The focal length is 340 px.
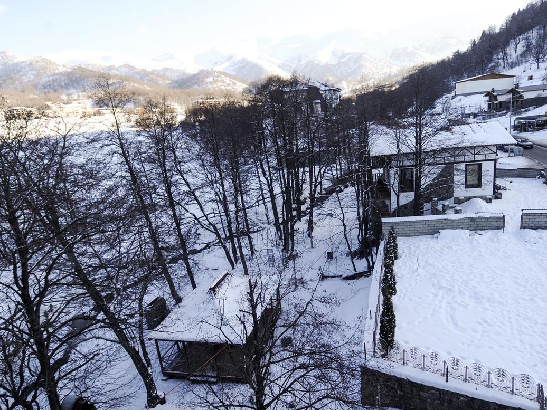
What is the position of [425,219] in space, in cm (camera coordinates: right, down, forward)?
(747, 72, 1630)

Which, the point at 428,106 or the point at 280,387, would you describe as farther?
the point at 428,106

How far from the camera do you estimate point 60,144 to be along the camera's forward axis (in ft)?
40.1

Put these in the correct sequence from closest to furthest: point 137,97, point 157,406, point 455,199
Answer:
point 157,406 → point 137,97 → point 455,199

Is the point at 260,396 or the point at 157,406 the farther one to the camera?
the point at 157,406

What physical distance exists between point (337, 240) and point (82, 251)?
16412 millimetres

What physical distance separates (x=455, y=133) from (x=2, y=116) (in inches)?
890

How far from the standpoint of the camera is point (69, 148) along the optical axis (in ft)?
33.2

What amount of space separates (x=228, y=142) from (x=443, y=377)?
17.6 metres

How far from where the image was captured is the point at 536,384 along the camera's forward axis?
7291mm

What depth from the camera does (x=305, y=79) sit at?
25463 millimetres

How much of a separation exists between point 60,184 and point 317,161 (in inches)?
924

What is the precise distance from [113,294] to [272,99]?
1375 centimetres

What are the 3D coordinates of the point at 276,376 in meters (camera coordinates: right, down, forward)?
(0.12, 5.98, 11.75)

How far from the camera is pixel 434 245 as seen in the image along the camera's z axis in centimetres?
1521

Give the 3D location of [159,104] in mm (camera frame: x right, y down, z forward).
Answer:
(-6714, -5958, 20182)

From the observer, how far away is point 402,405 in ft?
28.4

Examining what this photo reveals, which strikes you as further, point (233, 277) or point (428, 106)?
point (428, 106)

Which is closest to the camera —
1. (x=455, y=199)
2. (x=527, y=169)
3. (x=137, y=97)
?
(x=137, y=97)

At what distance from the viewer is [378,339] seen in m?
9.04

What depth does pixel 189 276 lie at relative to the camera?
19.1 metres

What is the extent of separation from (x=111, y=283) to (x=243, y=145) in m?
16.2

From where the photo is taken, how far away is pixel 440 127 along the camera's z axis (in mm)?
19843
